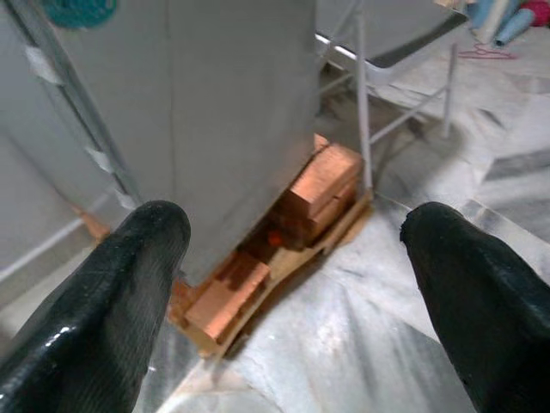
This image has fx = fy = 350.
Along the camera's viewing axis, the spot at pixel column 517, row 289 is 6.2 cm out.
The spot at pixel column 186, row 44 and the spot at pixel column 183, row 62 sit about 2.0 cm from each other.
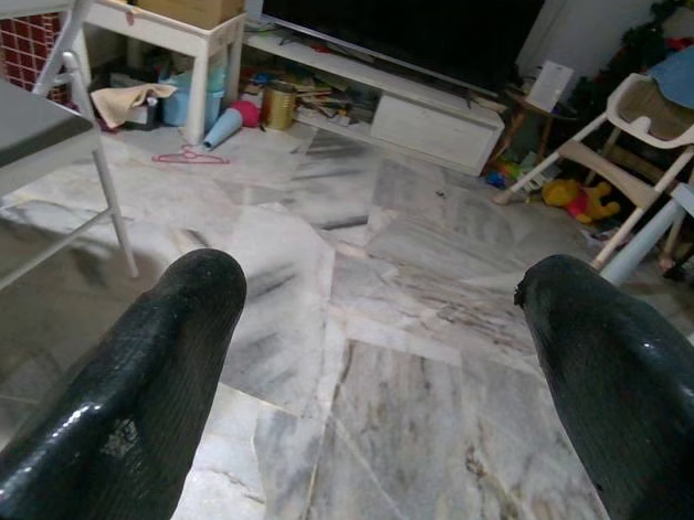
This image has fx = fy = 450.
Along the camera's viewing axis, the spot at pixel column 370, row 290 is 131.4 cm out.
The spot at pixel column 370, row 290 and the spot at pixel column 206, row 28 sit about 111.3 cm from each other.
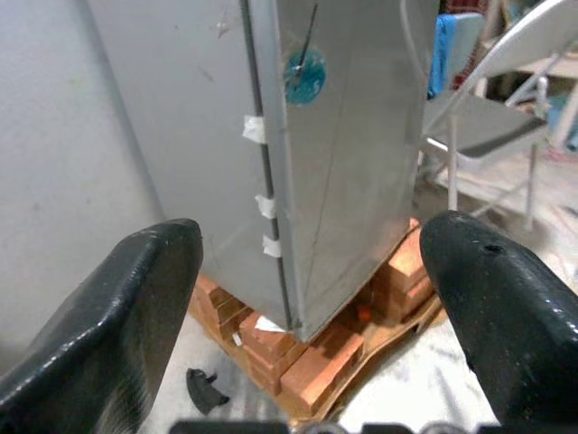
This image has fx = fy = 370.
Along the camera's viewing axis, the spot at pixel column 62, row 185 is 79.6 cm out.
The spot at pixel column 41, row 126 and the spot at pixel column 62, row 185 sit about 13.0 cm from each other.
